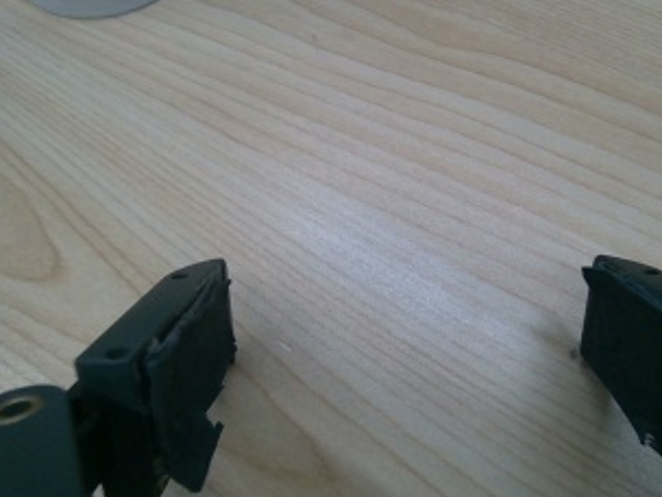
Prompt: Work out how far the surface at (22, 142) is from the camera's viewpoint.
Response: Around 13.9 centimeters

Prompt: Work out how far the surface at (654, 328) is from the camera's viewpoint.
Response: Around 6.8 centimeters

Prompt: Work out how far the surface at (129, 297) is from the camera's viewpoint.
Response: Around 11.6 centimeters

Prompt: Work out how far the surface at (64, 175) is from the camera's viewpoint.
Response: Around 13.2 centimeters

Prompt: Work out how far the surface at (40, 245) is from the camera's viewpoint.
Response: Around 12.1 centimeters

Prompt: Work out how far the surface at (556, 325) is from the camera's viewpoint.
Response: Around 10.5 centimeters

Prompt: How far does the camera sit from the surface at (491, 134)?
Response: Around 13.2 centimeters

